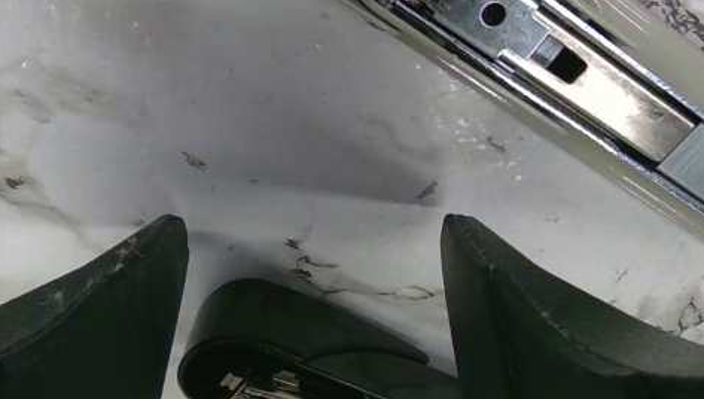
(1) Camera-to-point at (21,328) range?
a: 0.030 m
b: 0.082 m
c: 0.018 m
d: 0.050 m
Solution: b: 0.082 m
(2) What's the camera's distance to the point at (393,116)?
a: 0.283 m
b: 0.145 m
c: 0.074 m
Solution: b: 0.145 m
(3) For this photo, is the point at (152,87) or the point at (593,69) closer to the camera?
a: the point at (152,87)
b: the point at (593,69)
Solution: b: the point at (593,69)
